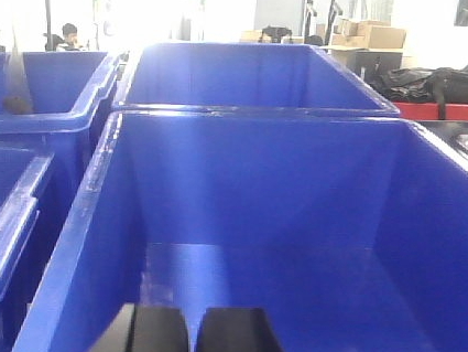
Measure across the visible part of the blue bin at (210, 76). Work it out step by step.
True size ≈ 34.0 cm
Edge pixels: (124, 74), (362, 82)
Size in the image = √((362 - 124)² + (82 - 74)²) = 238 px
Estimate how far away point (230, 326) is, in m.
0.10
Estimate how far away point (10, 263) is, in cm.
35.1
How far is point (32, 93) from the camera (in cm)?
86.0
